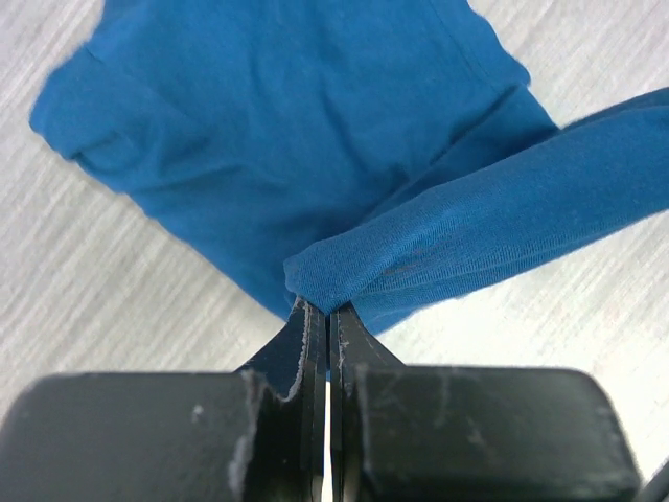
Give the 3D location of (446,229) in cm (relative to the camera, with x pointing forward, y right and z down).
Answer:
(14.0, 3.8, -0.8)

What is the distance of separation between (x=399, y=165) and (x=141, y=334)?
0.625 ft

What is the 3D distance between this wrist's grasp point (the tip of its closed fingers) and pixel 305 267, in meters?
0.018

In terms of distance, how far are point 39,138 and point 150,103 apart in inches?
2.92

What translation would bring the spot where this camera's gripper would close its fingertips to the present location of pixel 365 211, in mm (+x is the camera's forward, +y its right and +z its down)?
(98, 21, -43)

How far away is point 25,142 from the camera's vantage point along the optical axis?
9.36 inches

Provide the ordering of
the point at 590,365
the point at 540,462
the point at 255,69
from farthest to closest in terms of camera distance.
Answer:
the point at 590,365 → the point at 255,69 → the point at 540,462

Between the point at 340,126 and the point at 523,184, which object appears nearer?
the point at 523,184

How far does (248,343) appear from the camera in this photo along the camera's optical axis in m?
0.263

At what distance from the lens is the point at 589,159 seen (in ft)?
0.471

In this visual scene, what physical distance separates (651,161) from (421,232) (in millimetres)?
82

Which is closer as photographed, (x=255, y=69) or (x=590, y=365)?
(x=255, y=69)

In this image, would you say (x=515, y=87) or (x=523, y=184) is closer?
(x=523, y=184)

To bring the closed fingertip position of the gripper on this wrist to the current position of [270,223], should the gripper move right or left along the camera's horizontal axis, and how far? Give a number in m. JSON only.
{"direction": "left", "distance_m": 0.035}

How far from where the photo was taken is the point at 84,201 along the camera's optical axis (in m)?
0.244

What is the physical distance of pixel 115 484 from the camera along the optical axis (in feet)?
0.094

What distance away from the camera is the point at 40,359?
253 mm

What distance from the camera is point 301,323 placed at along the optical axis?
110mm

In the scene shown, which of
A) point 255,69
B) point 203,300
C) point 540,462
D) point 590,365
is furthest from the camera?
point 590,365

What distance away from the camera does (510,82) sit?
0.247 meters

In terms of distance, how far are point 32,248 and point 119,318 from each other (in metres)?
0.065

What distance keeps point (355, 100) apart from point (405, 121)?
32 millimetres

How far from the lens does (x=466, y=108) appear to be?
24.5 centimetres

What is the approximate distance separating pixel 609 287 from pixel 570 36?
168 mm

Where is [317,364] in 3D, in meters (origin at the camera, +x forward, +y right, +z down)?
(0.085, -0.004, 0.023)

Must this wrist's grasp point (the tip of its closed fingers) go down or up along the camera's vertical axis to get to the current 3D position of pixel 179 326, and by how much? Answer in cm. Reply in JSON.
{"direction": "down", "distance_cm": 2.8}

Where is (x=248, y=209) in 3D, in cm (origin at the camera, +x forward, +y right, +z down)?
(24.1, -5.1, -2.6)
